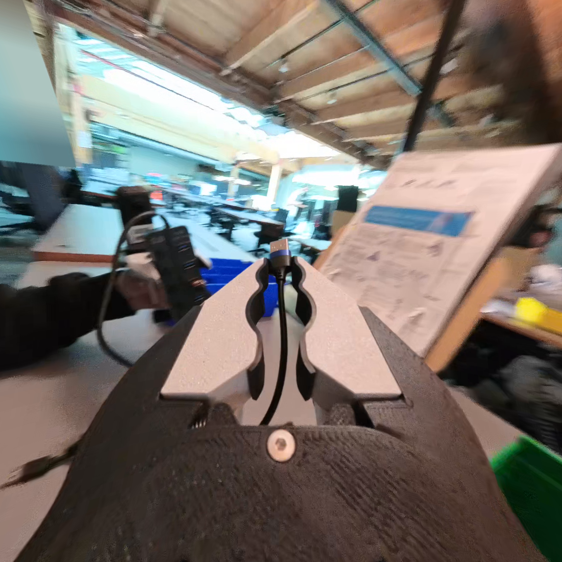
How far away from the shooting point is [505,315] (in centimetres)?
131.6

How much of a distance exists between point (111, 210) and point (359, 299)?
1.831 meters

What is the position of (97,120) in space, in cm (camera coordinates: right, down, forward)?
(-364.8, -318.4, 467.6)

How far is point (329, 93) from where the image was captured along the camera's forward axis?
195.79 inches

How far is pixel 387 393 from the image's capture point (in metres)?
0.064

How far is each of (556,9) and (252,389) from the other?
11.600 ft

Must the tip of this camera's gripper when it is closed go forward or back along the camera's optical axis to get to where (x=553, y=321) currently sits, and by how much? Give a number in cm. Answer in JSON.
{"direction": "forward", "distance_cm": 104.2}

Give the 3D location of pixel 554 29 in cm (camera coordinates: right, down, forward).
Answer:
(233.1, -214.2, 200.7)

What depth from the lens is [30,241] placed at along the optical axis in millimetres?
2811

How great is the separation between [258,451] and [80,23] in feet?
19.750

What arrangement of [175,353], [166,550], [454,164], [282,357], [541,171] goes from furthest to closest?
1. [454,164]
2. [541,171]
3. [282,357]
4. [175,353]
5. [166,550]

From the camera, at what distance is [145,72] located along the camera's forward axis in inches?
178.26

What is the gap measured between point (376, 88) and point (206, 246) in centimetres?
518.7

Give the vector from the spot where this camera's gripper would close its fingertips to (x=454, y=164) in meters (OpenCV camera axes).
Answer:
(0.370, -0.233, 0.350)

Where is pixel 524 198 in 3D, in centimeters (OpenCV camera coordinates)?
(39.9, -13.6, 38.6)

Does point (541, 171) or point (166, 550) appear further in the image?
point (541, 171)

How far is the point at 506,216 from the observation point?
387 millimetres

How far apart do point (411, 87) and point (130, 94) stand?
5.180 m

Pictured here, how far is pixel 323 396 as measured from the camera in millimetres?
71

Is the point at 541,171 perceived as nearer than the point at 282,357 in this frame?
No

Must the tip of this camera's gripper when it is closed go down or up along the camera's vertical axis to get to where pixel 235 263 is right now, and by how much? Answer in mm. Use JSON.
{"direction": "up", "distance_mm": 42}

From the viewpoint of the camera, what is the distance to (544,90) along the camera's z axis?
8.844 ft

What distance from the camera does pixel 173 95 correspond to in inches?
195.84

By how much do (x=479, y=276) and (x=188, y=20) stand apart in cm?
559.0

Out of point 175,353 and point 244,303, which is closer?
point 175,353

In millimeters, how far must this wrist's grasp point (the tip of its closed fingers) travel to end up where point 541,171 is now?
527

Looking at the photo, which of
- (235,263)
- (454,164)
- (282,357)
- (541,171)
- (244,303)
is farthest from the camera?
(235,263)
